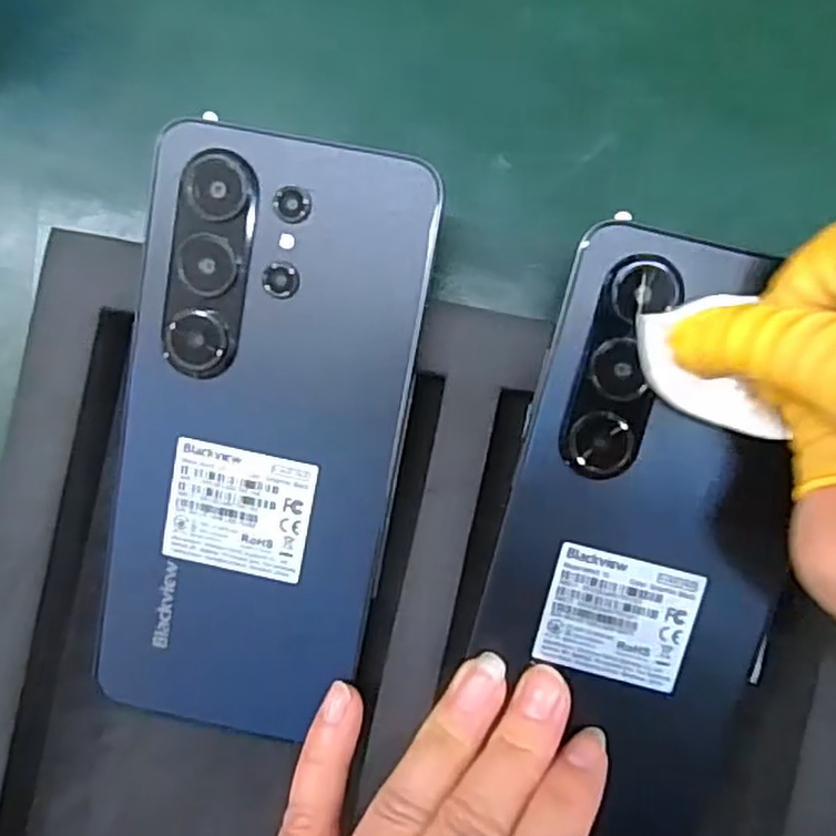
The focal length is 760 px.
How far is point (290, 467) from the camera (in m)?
0.21
